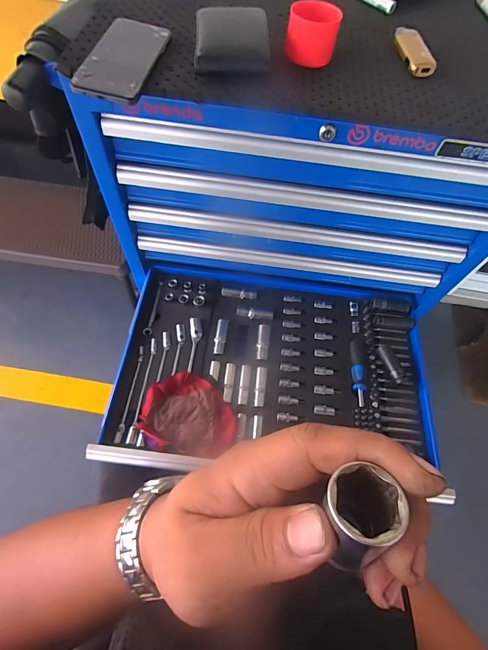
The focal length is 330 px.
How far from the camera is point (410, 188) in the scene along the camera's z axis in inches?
22.78

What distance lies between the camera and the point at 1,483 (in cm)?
107.7

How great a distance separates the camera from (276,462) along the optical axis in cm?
13.3

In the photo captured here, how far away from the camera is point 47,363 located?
1366 millimetres

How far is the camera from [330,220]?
70.4cm

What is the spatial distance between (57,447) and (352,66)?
1.28 meters

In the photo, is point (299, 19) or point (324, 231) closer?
point (299, 19)

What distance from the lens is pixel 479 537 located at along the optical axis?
115.3cm

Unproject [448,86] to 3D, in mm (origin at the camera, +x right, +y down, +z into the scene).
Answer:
(276, -322, 448)

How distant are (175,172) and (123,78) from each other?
0.21m

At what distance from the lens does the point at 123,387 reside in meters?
0.62

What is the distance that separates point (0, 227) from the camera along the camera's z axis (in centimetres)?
115.1

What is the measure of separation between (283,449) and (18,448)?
4.268 feet

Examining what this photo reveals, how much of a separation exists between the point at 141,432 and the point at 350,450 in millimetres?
533

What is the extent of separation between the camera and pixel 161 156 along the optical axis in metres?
0.56

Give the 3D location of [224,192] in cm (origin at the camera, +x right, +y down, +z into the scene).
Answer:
(-3.8, -26.2, 65.5)

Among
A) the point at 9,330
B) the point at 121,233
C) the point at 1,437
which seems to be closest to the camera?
the point at 121,233

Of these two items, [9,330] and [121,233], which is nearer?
[121,233]

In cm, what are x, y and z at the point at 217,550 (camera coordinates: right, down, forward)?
(-1.0, 8.6, 12.8)

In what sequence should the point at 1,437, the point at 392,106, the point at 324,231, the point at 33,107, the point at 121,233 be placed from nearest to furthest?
the point at 392,106, the point at 33,107, the point at 121,233, the point at 324,231, the point at 1,437

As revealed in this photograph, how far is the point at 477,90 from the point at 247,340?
1.712 ft

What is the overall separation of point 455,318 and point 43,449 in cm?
166.6

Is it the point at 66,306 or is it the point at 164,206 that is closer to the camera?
the point at 164,206
